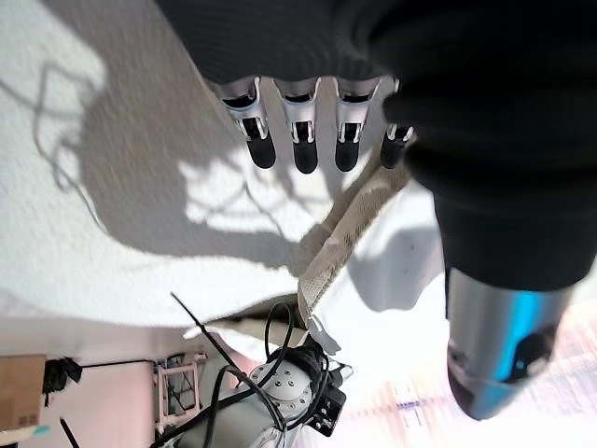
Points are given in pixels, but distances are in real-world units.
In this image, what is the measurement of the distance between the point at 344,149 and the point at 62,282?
42.1 cm

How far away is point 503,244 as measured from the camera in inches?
2.37

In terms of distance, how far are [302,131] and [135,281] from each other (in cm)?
36.4

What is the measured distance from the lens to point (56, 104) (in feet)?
0.748

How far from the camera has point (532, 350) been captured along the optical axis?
2.74 inches

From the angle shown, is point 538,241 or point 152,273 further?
point 152,273

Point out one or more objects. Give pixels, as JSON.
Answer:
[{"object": "small white frame stand", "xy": [178, 385]}, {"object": "brown cardboard box", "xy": [20, 391]}]

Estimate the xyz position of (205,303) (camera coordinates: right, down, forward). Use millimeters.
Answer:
(-163, 103, 483)

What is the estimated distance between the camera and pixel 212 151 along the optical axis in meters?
0.276

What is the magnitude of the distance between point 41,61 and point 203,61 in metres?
0.209

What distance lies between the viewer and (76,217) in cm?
32.0

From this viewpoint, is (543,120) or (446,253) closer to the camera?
(543,120)

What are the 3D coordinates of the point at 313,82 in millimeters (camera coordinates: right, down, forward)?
(4, -69, 127)

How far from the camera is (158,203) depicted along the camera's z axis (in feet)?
1.052

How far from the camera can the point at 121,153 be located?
0.270 meters

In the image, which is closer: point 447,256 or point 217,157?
point 447,256

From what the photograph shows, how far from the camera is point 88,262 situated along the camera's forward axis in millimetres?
371

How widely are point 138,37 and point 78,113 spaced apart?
8.6 cm
